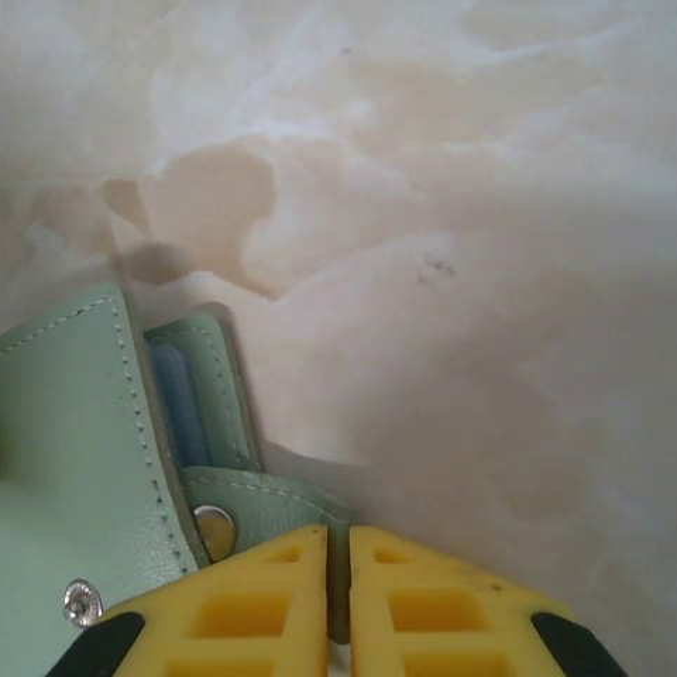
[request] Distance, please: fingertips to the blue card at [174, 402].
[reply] 4.1cm
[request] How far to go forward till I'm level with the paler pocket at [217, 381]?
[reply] 2.2cm
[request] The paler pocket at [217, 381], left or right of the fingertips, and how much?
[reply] 2.3cm left
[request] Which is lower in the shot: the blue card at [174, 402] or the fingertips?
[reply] the fingertips
